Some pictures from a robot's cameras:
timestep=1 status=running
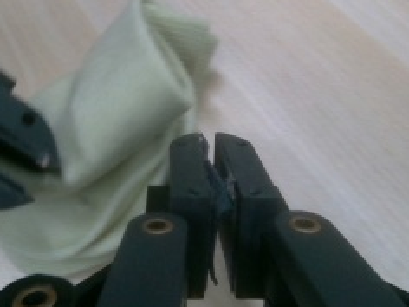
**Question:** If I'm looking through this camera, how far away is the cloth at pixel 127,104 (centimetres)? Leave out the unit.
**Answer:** 9.5

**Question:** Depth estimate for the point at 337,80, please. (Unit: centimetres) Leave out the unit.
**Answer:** 13.5

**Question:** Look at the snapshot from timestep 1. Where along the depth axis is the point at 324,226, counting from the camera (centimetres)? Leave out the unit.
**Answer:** 6.7

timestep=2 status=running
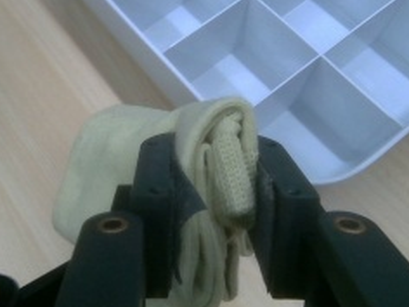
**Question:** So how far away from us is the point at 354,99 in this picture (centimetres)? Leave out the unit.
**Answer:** 22.1

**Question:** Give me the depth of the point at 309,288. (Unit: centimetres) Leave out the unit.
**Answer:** 7.6

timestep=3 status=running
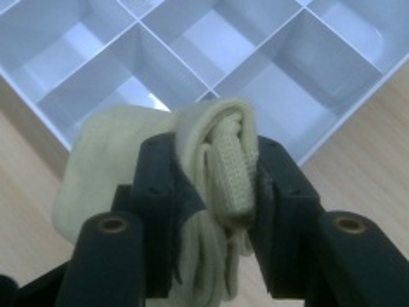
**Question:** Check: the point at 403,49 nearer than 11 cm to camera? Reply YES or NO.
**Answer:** NO

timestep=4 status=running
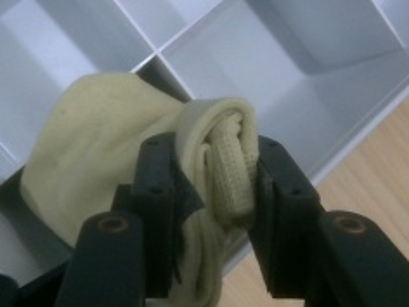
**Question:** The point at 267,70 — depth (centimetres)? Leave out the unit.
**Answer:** 19.3

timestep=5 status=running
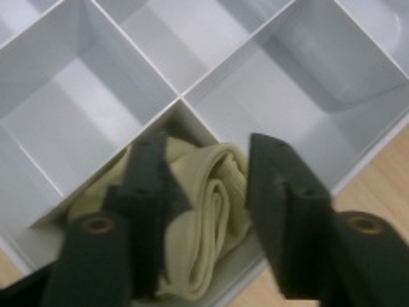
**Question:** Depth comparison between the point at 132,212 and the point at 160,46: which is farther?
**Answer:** point at 160,46

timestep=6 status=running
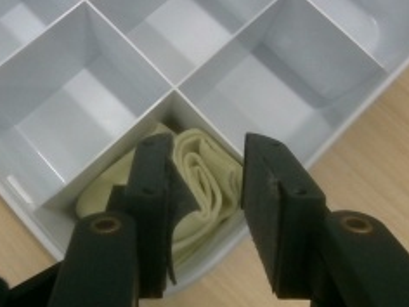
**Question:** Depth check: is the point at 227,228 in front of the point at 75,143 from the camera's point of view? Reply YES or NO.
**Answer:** YES

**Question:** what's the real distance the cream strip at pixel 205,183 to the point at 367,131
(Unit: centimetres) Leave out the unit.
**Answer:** 12.2

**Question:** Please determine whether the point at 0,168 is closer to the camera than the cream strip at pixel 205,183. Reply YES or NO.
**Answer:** YES

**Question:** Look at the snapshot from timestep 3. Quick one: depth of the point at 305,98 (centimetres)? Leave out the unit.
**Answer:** 27.1

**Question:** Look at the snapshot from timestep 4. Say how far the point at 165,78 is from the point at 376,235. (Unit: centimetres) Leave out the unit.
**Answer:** 7.6

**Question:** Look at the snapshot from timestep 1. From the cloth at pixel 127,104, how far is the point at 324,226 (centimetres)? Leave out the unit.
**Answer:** 5.5

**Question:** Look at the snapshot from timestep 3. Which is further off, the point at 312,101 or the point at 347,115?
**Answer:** point at 312,101

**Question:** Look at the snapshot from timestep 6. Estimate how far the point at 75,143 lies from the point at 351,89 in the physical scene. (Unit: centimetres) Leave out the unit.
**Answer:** 15.3

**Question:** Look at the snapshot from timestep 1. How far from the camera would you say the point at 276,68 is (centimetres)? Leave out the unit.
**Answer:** 13.9

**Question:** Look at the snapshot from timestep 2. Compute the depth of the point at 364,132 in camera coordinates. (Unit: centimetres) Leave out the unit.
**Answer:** 23.1

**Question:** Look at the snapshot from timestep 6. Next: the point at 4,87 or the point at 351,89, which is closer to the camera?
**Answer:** point at 4,87

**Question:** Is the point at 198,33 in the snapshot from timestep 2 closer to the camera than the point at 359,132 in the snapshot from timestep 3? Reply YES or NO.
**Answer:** YES

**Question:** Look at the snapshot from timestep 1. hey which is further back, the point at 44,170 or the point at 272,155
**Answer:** point at 272,155

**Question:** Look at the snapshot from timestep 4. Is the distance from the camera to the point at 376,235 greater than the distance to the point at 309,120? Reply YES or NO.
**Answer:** NO

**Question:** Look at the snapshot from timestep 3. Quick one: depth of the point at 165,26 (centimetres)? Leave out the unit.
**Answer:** 25.1

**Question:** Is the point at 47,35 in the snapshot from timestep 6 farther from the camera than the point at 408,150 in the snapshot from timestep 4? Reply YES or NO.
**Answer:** NO

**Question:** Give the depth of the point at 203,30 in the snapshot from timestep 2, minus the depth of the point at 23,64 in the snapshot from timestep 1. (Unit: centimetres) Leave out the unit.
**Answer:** 8.5

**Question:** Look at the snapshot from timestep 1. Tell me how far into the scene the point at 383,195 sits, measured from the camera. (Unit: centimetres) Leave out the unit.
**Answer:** 11.8

